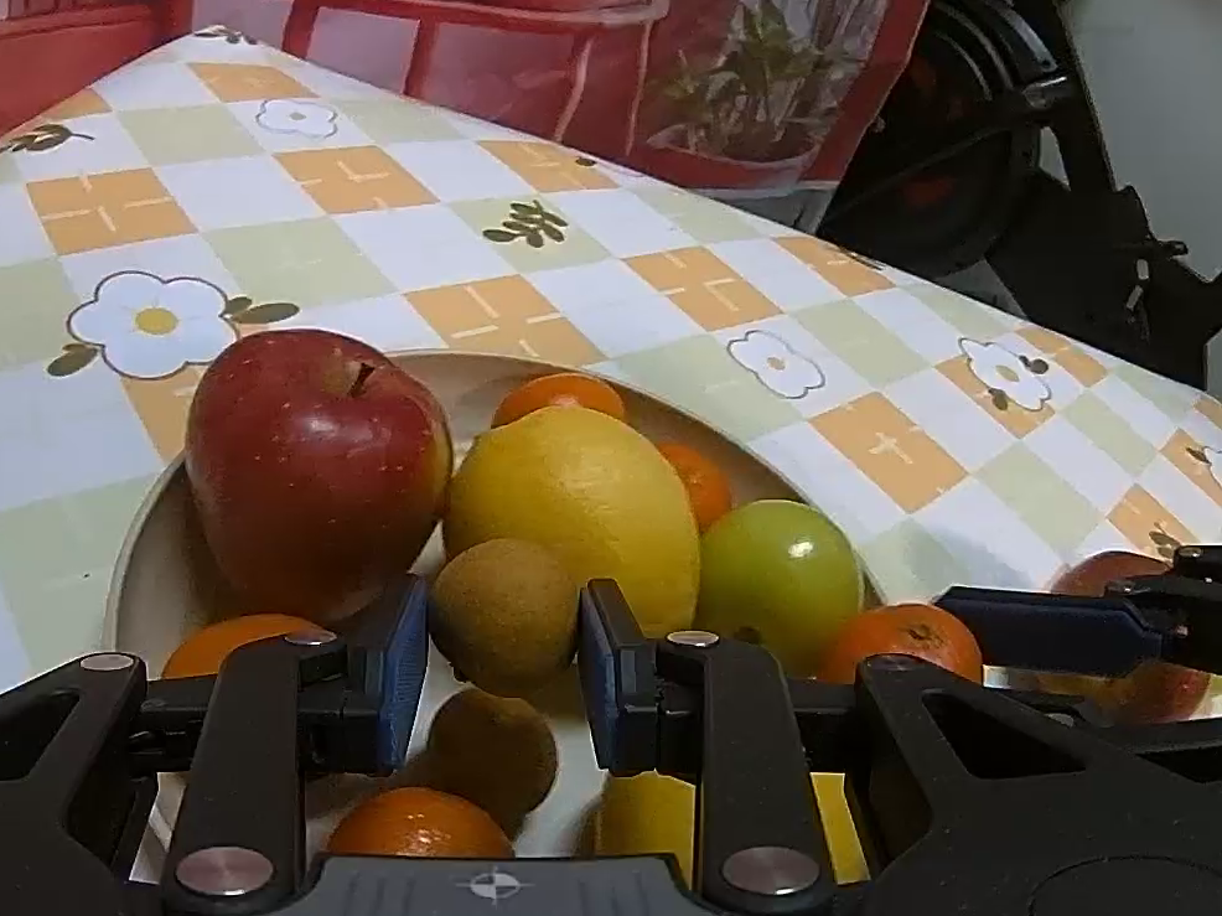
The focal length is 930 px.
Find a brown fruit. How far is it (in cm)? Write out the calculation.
Pixel: (503, 614)
Edge pixels: (494, 693), (510, 538)
Apparent size = √((510 - 494)² + (693 - 538)²) = 156 px
Actual size ≈ 2.6 cm
Depth = focal length × actual size / apparent size = 930 × 2.6 / 156 = 15.5 cm
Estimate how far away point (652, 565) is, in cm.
19.2
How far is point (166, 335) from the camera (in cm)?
28.1
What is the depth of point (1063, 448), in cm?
37.8
